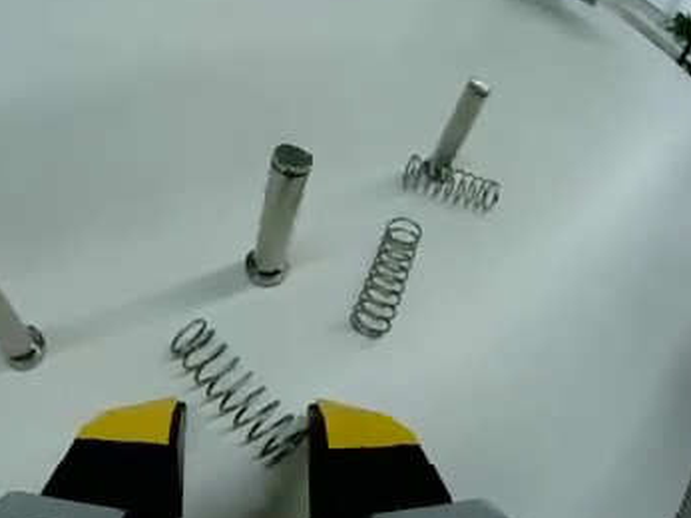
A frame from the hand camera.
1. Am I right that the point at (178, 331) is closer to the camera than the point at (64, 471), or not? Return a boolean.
false
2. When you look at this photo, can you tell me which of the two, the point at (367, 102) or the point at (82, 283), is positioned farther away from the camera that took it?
the point at (367, 102)
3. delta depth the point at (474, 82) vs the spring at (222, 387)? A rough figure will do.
~51 mm
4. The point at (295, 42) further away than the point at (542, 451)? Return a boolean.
true
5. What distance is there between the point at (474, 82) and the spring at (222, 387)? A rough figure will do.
~169 mm
